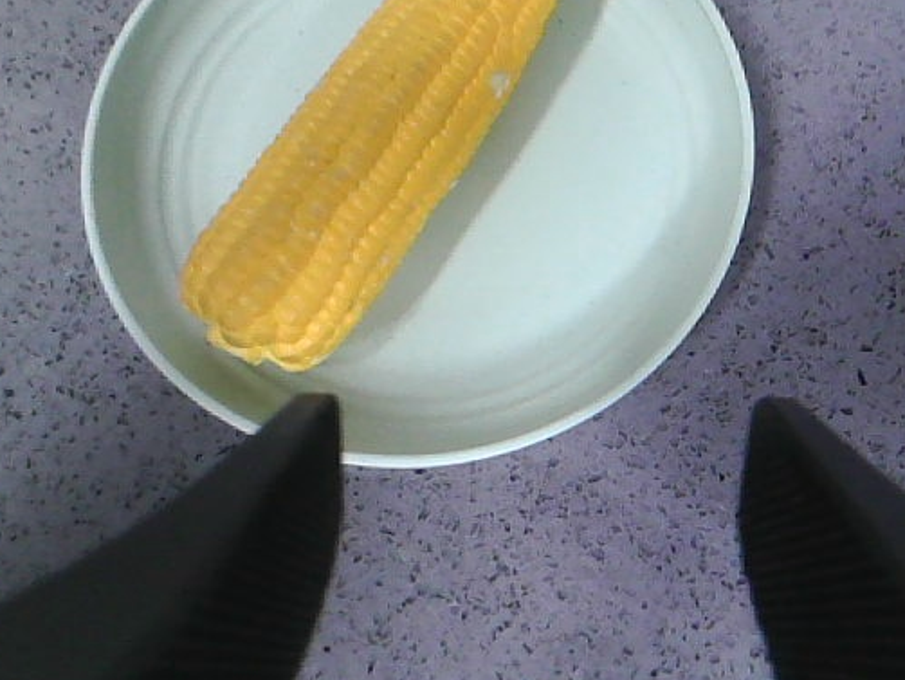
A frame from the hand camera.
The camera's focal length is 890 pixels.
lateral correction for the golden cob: left
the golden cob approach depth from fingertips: 0.11 metres
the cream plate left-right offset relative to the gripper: right 0.01 metres
